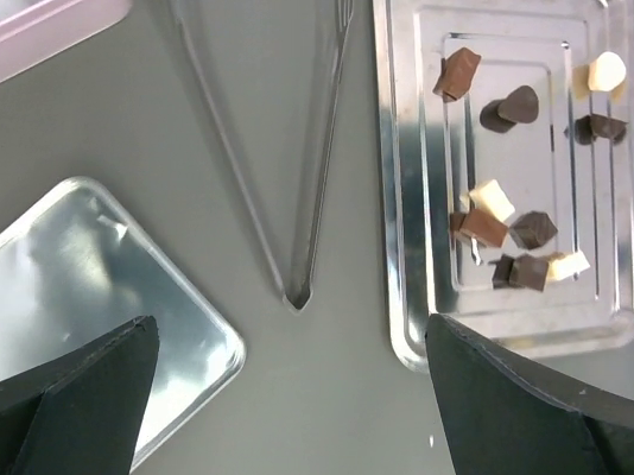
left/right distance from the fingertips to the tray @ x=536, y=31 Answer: 0.219 metres right
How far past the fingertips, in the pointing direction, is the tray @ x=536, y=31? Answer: 0.348 metres
